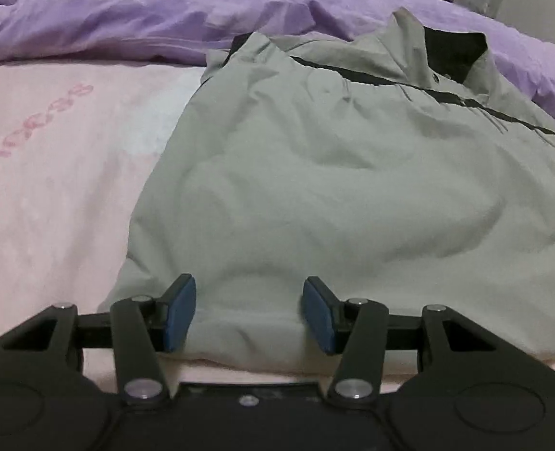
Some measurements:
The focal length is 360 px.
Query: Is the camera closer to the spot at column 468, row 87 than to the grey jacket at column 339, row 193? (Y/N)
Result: N
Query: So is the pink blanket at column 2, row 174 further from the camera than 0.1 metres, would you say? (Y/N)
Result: Y
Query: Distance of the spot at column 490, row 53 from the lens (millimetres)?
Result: 371 millimetres
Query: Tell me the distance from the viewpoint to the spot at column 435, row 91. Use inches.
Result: 14.1 inches
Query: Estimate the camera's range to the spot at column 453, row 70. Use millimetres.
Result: 408 millimetres
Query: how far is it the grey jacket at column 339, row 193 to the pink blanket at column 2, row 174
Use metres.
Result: 0.229 metres
